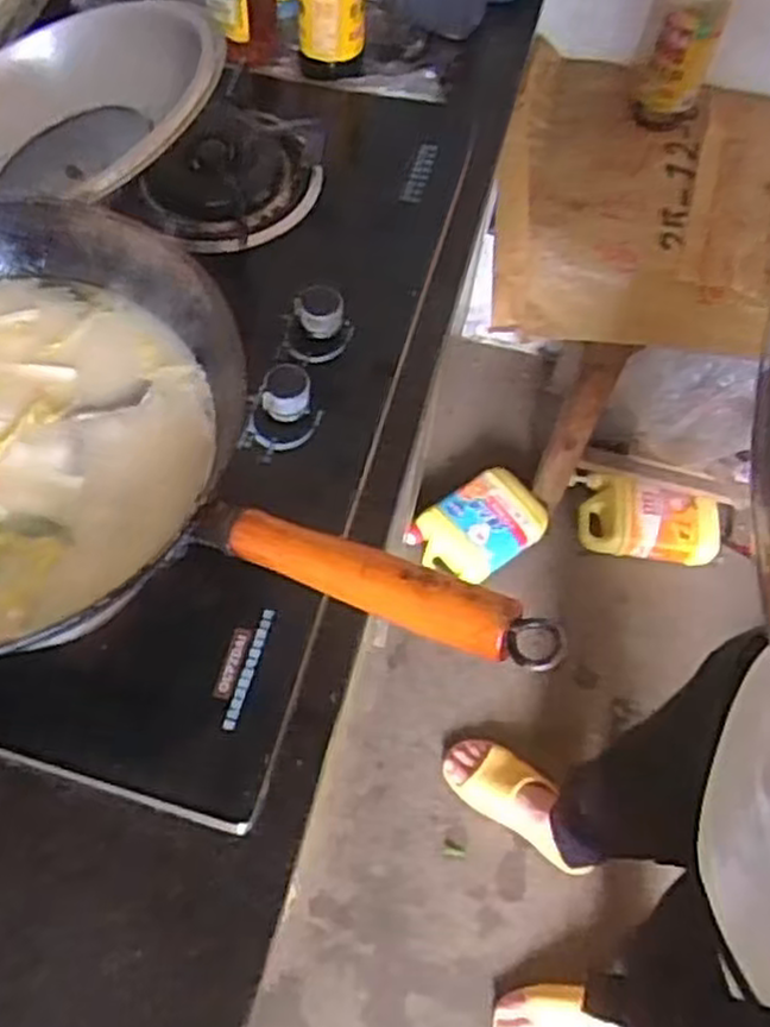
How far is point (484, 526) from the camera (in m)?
1.446
